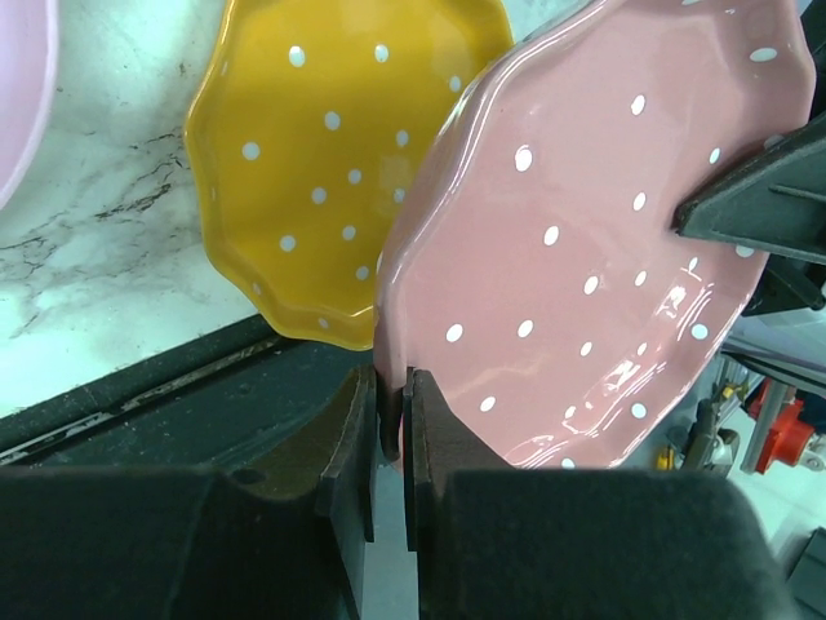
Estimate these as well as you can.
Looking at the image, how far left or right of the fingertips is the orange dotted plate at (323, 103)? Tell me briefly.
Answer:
About 36 millimeters to the left, I think.
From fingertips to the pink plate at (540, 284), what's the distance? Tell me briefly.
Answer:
The gap is 59 millimeters.
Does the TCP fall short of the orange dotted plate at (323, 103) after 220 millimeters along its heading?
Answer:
no
